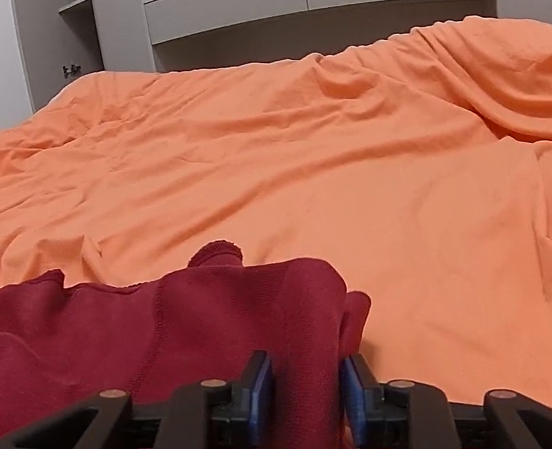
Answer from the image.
Find which of the spot at pixel (122, 124) and the spot at pixel (128, 436) lies farther from the camera.
The spot at pixel (122, 124)
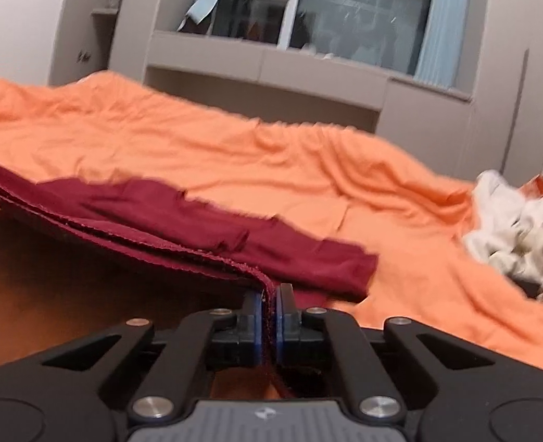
Find which of the spot at pixel (471, 114) and the spot at pixel (17, 322) lies farther from the camera.
The spot at pixel (471, 114)
